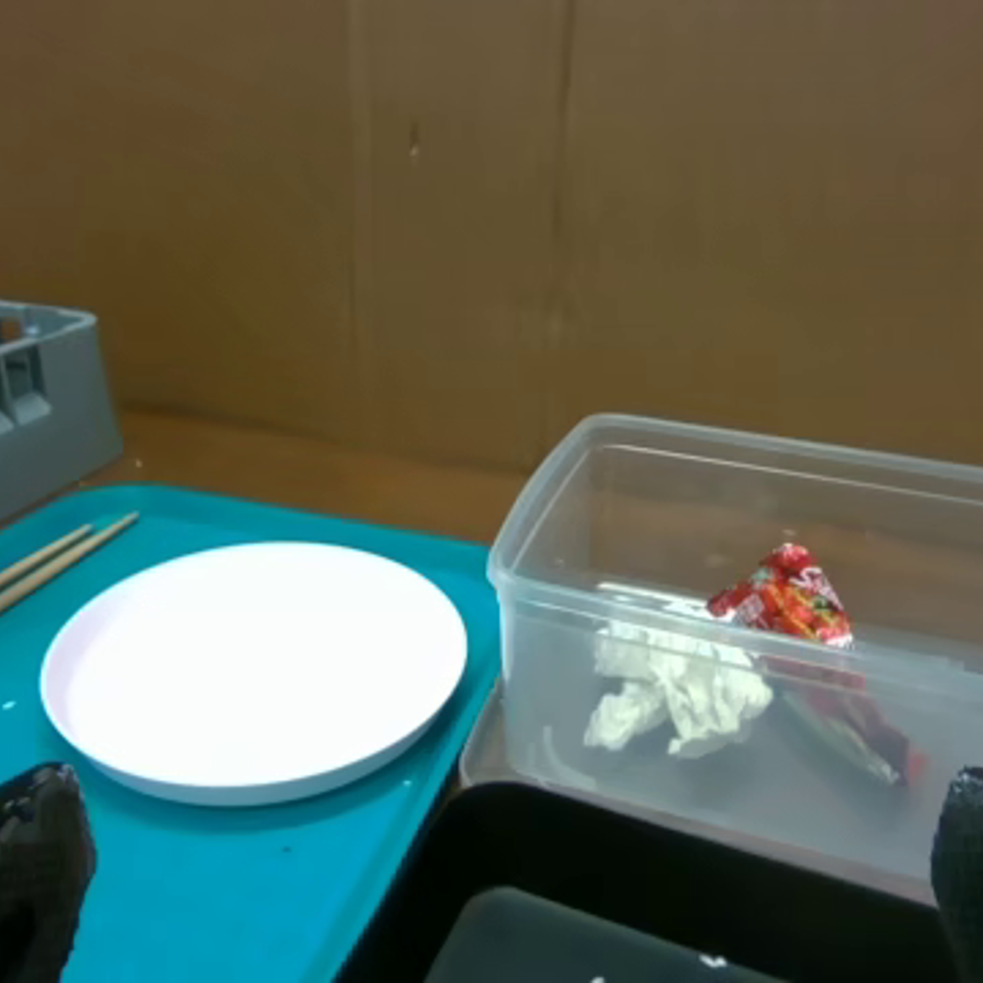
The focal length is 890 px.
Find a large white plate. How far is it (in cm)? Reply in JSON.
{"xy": [258, 667], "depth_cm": 41.6}
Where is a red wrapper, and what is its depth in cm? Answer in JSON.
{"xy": [779, 602], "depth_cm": 42.3}
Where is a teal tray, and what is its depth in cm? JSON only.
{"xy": [233, 896], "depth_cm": 30.4}
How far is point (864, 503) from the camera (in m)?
0.44
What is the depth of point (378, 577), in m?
0.47
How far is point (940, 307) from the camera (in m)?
0.53
